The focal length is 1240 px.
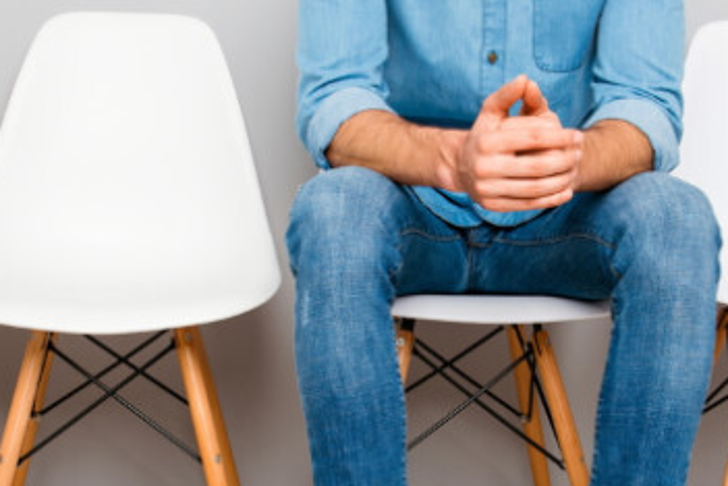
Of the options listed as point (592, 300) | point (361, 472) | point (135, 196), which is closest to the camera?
point (361, 472)

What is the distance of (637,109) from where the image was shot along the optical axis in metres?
1.54

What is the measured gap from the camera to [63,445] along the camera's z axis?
2049mm

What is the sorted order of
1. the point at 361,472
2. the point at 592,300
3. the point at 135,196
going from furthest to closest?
the point at 135,196 > the point at 592,300 > the point at 361,472

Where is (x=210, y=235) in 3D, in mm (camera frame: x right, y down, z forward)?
(-228, -10, 1848)

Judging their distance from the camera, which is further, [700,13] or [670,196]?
[700,13]

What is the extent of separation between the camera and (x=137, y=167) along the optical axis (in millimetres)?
1891

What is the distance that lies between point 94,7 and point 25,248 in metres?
0.44

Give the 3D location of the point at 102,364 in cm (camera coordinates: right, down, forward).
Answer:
(-44, 20, 206)

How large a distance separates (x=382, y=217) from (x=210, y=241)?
1.63 feet

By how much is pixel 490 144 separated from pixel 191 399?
1.93ft

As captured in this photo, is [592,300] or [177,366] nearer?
[592,300]

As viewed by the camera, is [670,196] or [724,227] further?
[724,227]

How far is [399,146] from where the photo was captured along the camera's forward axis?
1.43m

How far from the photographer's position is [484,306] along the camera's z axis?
1.55 meters

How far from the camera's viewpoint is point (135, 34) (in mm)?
1912

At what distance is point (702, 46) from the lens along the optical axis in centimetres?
196

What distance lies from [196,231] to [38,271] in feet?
0.79

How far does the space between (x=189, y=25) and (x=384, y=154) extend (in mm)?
600

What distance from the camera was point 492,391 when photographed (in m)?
2.09

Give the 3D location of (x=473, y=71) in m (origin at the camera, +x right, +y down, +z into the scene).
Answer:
(0.14, -0.22, 1.62)

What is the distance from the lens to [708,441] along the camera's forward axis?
2117 mm

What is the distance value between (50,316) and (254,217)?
40 cm
